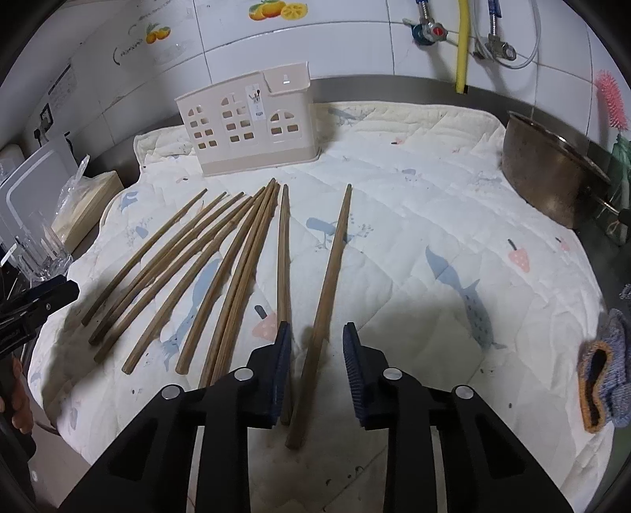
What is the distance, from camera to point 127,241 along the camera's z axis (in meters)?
0.259

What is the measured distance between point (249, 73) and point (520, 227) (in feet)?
1.149

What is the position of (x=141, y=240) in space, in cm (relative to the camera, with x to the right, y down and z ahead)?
(-22.2, -3.6, 25.3)

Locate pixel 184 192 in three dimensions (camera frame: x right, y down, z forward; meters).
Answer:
(-0.198, -0.116, 0.319)

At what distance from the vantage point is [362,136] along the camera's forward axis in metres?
0.349

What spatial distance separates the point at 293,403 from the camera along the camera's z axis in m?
0.116

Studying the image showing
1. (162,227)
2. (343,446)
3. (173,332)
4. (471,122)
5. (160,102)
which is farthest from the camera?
(160,102)

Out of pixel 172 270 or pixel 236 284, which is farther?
pixel 172 270

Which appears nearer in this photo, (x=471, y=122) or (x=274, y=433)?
(x=274, y=433)

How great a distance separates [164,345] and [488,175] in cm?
40.8

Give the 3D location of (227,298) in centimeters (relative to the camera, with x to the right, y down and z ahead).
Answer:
(-6.2, 2.2, 16.6)

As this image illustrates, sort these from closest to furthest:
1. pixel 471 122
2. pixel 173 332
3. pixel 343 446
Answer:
pixel 343 446
pixel 173 332
pixel 471 122

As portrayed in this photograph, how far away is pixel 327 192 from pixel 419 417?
233mm

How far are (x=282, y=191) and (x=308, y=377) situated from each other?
8.15 inches

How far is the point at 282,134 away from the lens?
28.4 centimetres

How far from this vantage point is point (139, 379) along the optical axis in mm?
130

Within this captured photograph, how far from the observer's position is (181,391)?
6.4 cm

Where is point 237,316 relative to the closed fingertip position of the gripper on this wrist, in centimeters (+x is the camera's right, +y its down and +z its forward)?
(-5.4, -0.4, 2.9)

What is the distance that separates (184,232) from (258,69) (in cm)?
32.2

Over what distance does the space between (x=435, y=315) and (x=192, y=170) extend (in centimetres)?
42.8

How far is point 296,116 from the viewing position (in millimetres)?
265

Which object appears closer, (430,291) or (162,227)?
(430,291)

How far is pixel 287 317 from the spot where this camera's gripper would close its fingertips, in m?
0.032

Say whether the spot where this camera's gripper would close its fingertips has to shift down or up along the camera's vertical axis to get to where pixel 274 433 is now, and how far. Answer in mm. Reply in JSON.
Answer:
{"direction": "down", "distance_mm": 50}

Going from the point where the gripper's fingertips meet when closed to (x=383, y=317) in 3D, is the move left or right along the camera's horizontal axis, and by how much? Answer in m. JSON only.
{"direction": "right", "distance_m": 0.041}

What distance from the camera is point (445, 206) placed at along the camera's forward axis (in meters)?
0.213

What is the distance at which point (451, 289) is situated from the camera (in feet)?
0.491
